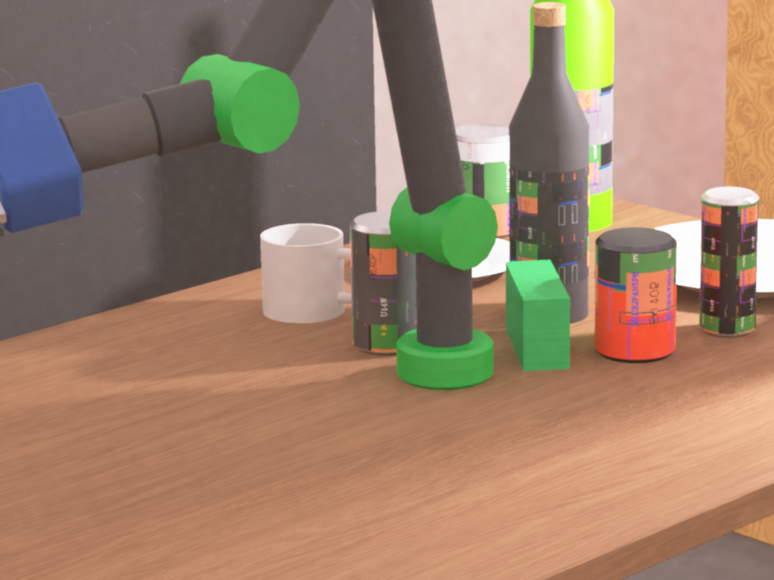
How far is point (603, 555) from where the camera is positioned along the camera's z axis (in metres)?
2.021

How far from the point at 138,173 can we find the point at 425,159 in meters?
0.766

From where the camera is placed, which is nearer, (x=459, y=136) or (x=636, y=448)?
(x=636, y=448)

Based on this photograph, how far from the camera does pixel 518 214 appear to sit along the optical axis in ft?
8.318

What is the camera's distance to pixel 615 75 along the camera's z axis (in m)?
5.337

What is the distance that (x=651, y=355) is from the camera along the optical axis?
2437 mm

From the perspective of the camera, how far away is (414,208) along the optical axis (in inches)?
92.71

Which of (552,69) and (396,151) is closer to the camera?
(552,69)

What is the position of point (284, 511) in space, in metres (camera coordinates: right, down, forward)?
(-0.080, 0.174, 2.109)

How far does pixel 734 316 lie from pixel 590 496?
16.70 inches

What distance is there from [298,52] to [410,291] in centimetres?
40.4

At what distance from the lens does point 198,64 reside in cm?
209.5

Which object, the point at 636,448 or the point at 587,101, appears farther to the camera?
the point at 587,101

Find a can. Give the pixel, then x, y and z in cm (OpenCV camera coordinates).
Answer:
[729, 262], at (31.6, -2.5, 248.1)

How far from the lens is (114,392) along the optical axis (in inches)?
94.05

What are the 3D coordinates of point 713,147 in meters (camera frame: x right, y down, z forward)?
(0.659, -0.287, 5.418)

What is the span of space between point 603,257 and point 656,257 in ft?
0.159

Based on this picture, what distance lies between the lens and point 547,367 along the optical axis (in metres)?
2.427

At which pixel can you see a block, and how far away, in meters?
[537,315], 2.411 meters
